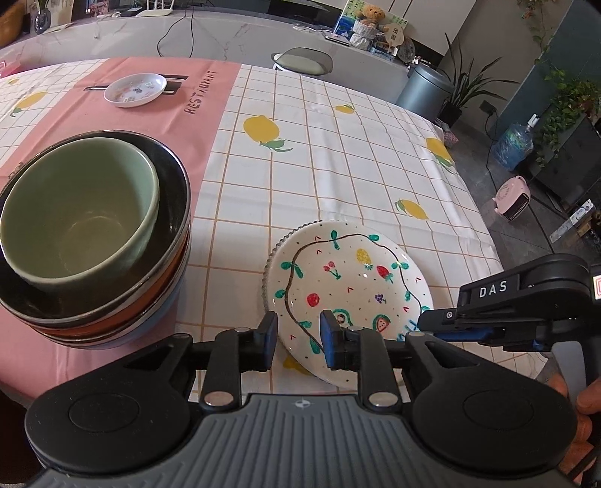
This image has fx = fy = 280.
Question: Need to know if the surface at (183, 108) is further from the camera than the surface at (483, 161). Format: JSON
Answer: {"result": false}

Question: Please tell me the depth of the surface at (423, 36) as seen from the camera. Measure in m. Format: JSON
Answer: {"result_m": 1.218}

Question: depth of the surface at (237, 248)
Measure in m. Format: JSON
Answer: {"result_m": 0.224}

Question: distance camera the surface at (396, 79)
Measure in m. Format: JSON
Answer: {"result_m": 1.289}

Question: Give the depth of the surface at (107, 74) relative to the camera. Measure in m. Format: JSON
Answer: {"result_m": 0.324}

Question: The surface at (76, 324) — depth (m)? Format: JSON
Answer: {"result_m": 0.081}

